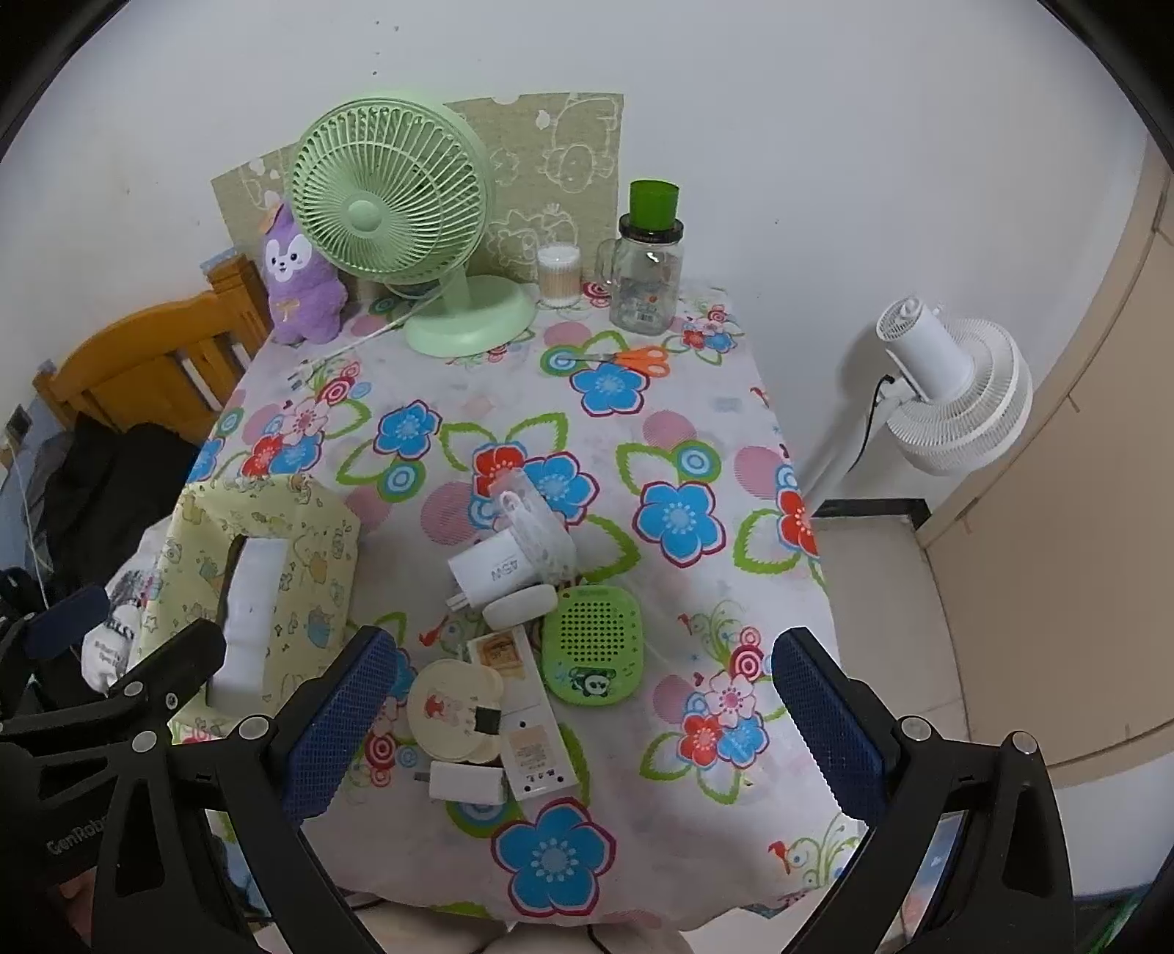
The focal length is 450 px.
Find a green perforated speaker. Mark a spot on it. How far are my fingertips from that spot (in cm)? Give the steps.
Where the fingertips would meet: pixel (587, 627), depth ≈ 12.9 cm
Green perforated speaker: pixel (593, 641), depth ≈ 32.2 cm
Ahead = object depth - fingertip depth = 32.2 - 12.9 = 19.3 cm
Right of the fingertips ≈ 0.6 cm
Down from the fingertips ≈ 6.5 cm
Total distance = sqrt(ahead^2 + right^2 + down^2) = sqrt(19.3^2 + 0.6^2 + 6.5^2) = 20.4 cm
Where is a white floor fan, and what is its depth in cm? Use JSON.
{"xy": [960, 402], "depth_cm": 48.8}
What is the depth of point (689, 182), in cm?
47.7
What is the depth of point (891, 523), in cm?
122.3
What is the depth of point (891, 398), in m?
0.58
